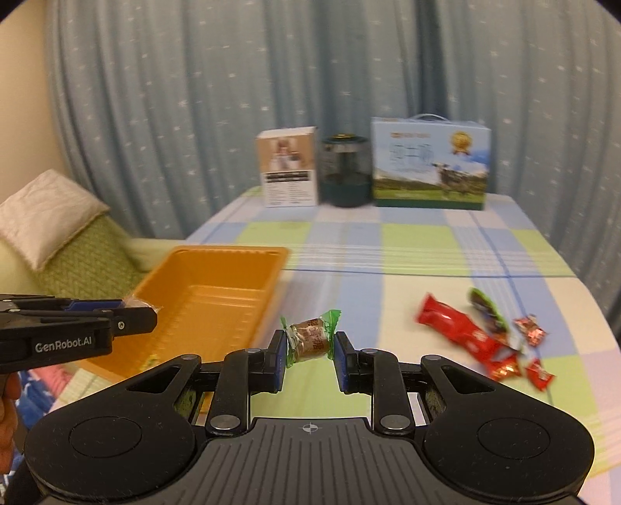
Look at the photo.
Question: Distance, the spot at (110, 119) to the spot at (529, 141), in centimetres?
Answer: 159.9 cm

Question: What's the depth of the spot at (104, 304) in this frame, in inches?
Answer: That's 7.1 in.

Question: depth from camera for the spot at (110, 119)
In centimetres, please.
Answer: The depth is 93.7 cm.

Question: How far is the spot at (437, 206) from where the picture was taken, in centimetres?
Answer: Around 63.0 cm.

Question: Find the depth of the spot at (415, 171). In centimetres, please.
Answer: I'd say 60.1 cm.

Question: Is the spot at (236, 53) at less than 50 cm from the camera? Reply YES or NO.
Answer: NO

